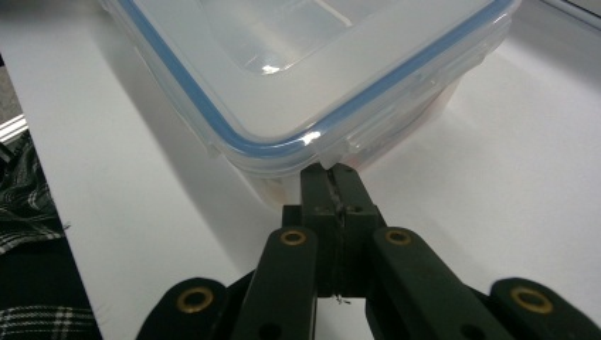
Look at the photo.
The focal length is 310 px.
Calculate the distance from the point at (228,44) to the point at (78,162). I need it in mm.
115 millimetres
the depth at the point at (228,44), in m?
0.205 metres
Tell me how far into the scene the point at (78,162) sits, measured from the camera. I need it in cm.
17.3 centimetres
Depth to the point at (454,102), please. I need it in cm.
17.0 centimetres
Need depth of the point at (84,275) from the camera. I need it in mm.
144 millimetres
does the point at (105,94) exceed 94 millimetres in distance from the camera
yes
